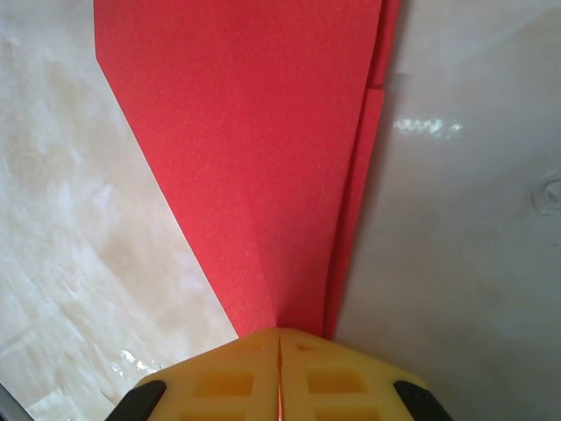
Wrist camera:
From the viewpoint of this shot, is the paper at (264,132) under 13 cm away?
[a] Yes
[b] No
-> [a]
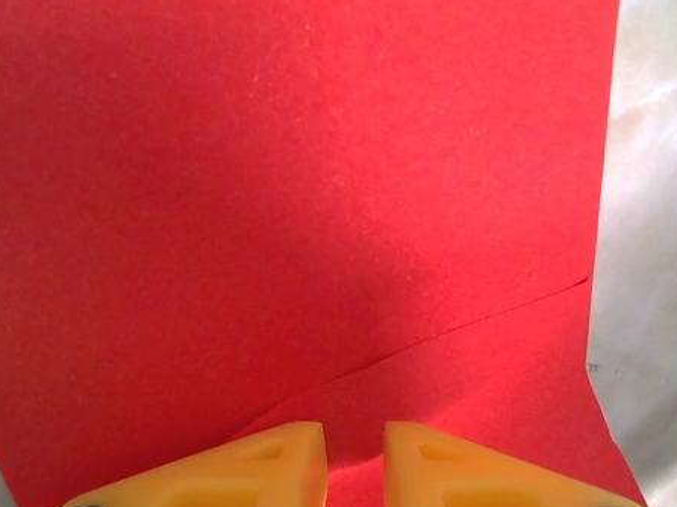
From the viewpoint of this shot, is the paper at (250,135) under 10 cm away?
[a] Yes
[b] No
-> [a]
